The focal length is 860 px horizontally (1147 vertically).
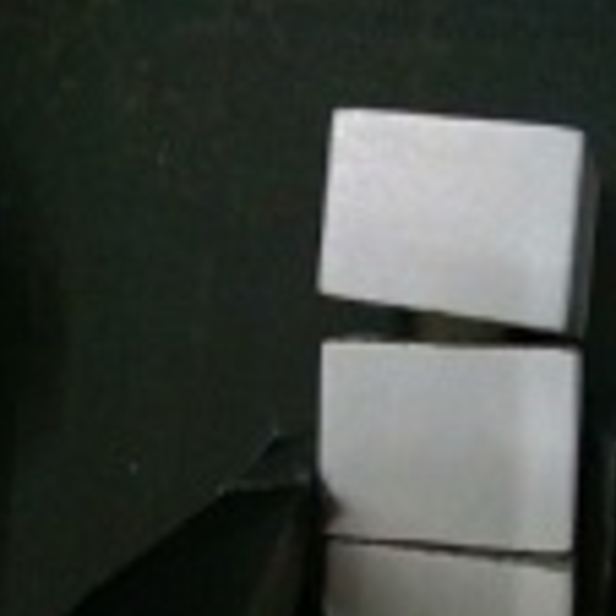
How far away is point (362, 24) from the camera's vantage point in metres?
0.18

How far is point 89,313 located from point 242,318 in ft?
0.12

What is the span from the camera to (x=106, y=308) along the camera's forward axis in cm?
19.8

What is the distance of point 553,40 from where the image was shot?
0.540 ft

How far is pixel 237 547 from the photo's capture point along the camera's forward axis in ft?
0.33

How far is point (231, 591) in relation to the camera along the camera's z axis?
0.297 ft

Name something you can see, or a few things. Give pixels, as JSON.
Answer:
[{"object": "sushi roll", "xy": [455, 329]}]

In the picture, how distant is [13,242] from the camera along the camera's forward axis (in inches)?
8.15

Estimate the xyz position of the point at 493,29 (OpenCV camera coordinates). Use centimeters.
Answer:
(3.7, -4.2, 16.9)

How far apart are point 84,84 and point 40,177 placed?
0.02 meters

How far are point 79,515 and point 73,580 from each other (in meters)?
0.01

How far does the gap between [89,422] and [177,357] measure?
0.02 meters

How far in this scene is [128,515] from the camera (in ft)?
0.63

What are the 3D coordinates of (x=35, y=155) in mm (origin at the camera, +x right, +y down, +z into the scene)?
(-62, -26, 206)

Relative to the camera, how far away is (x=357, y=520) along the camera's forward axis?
0.394 feet
